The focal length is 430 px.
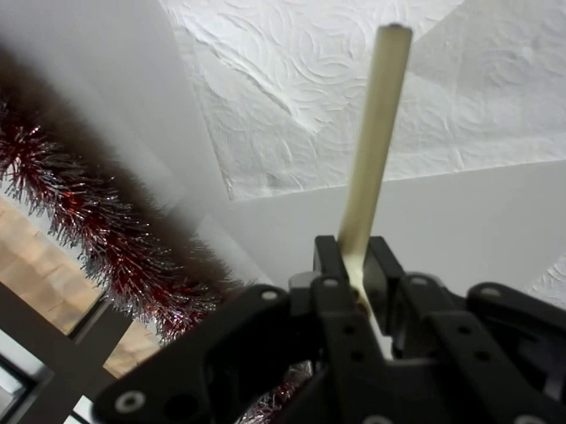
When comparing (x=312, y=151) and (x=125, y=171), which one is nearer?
(x=312, y=151)

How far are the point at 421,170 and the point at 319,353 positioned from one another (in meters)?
0.275

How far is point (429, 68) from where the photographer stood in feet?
1.017

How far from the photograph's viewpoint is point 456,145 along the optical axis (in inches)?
13.20

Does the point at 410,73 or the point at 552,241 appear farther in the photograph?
the point at 552,241

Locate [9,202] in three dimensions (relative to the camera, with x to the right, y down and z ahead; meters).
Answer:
(-0.290, -0.010, 0.453)

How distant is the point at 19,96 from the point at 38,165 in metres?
0.065

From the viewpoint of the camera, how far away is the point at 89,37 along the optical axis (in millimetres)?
355

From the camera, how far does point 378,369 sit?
0.086 m

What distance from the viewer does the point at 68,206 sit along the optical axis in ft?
1.391

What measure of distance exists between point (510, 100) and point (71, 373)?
0.592 m

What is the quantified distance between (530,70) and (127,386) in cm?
31.8

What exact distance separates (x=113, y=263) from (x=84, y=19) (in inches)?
9.05

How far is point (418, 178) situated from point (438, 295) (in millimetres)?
249

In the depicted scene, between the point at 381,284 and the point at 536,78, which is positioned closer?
the point at 381,284

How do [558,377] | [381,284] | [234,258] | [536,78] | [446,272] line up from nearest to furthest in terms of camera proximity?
1. [558,377]
2. [381,284]
3. [536,78]
4. [446,272]
5. [234,258]

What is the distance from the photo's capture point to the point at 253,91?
0.340 metres

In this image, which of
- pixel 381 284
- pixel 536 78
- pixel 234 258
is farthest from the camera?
pixel 234 258

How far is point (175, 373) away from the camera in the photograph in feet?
0.297

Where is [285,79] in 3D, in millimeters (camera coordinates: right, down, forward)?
(2, -100, 326)

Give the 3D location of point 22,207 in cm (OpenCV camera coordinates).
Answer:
(-27.5, -0.5, 45.1)

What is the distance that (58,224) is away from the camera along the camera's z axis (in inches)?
17.28

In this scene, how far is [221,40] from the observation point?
31.5 centimetres
